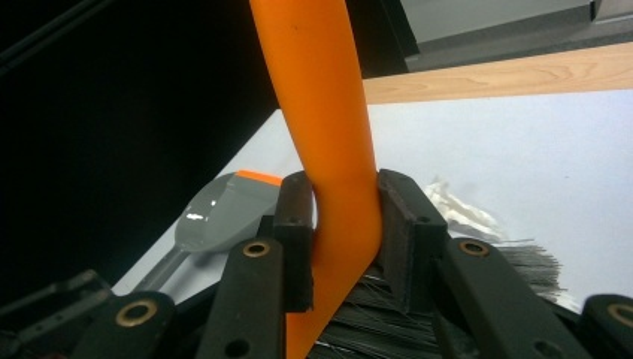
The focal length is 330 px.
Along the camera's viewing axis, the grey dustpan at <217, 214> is 19.0 inches out.
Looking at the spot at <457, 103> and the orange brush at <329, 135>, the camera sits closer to the orange brush at <329, 135>.
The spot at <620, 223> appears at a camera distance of 7.9 inches.
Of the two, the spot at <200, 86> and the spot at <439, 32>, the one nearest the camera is the spot at <200, 86>.
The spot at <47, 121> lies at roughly 27.9 inches from the camera.
